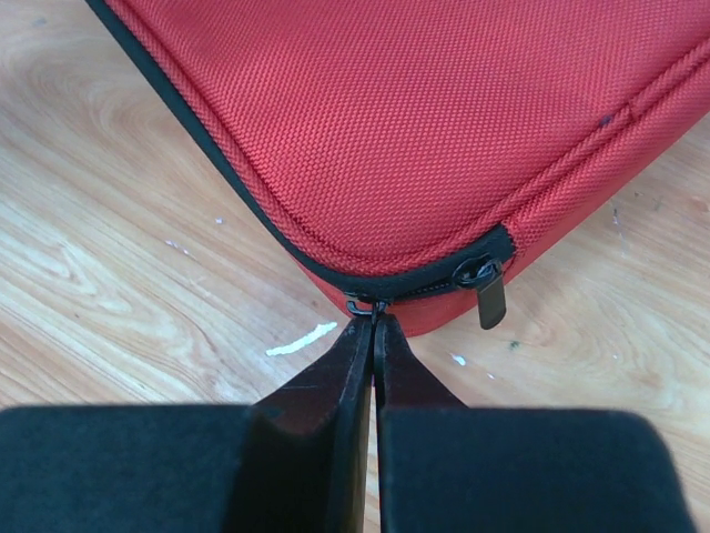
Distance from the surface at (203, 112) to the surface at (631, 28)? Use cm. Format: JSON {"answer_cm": 14.3}
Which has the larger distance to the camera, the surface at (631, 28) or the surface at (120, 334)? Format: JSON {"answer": "surface at (120, 334)"}
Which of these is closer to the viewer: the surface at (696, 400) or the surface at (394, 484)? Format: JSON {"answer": "surface at (394, 484)"}
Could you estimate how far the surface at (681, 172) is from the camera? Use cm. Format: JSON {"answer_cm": 22.3}
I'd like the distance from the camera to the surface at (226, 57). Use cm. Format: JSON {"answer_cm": 15.4}
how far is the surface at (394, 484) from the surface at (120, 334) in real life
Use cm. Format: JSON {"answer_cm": 22.9}
